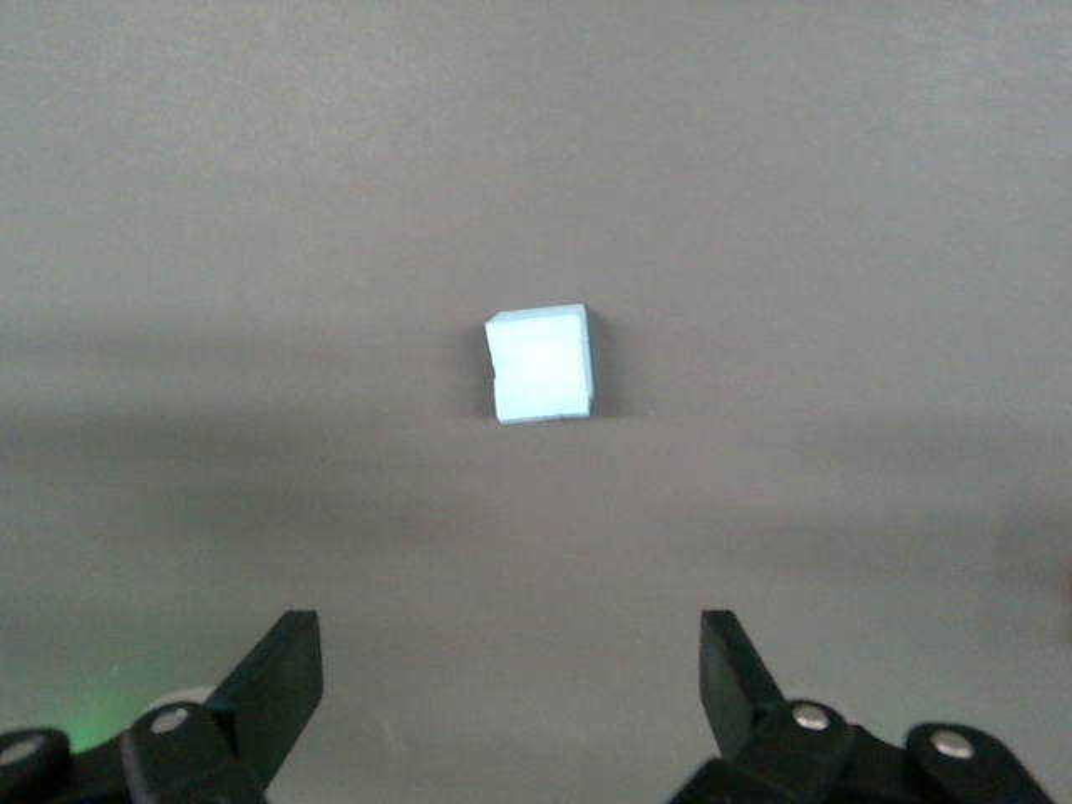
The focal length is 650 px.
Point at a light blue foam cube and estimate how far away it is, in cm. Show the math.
Position in the image: (541, 359)
Edges: (494, 368), (589, 359)
Span in the image = √((589 - 494)² + (368 - 359)²) = 95 px
Actual span ≈ 5.7 cm
Depth = focal length · actual span / span in the image = 650 · 5.7 / 95 = 39.0 cm
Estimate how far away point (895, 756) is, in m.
0.10
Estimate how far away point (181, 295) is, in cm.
45.7
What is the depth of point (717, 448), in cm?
46.0
